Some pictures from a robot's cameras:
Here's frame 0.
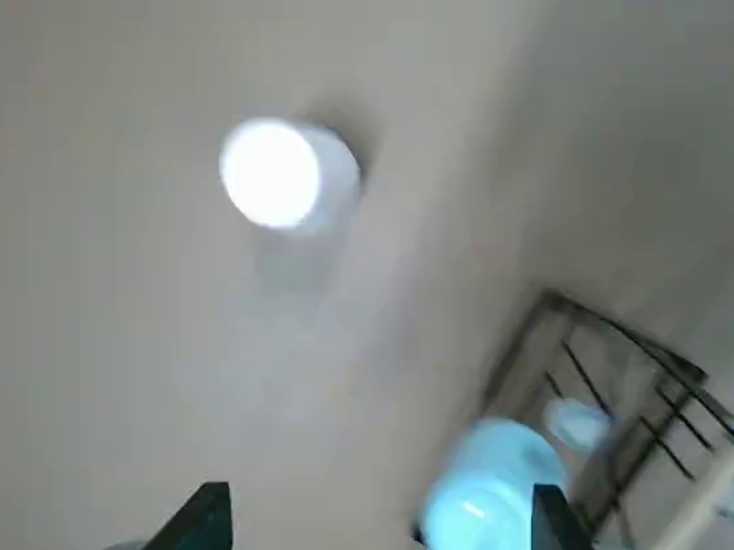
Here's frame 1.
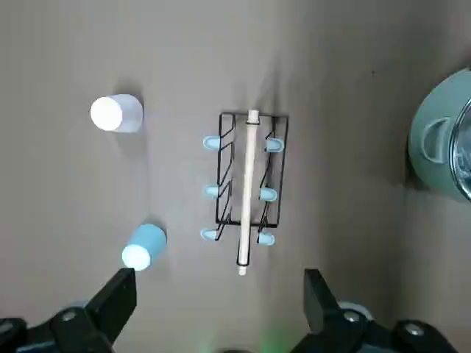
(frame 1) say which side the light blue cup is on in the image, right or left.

left

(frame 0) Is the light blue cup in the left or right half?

right

